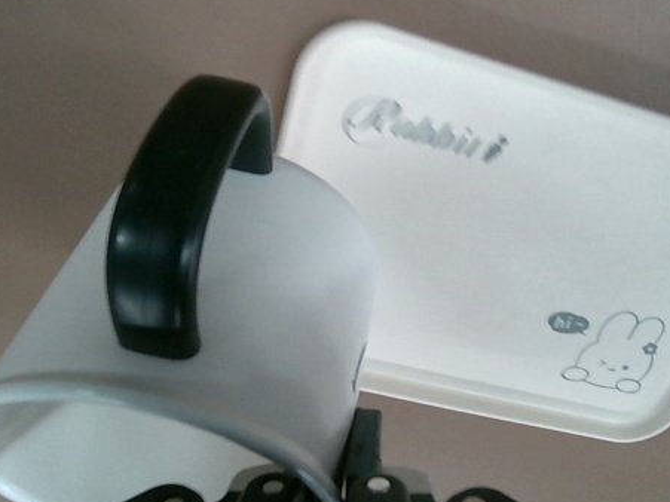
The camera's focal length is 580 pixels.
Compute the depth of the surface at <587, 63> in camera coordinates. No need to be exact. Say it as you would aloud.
eleven inches
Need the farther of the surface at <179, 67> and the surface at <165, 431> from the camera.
the surface at <179, 67>
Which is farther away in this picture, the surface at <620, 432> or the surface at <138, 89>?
the surface at <620, 432>
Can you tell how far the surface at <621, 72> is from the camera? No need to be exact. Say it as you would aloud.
eleven inches
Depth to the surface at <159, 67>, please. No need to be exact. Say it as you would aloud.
twelve inches
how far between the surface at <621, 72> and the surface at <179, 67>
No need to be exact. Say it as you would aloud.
nine inches
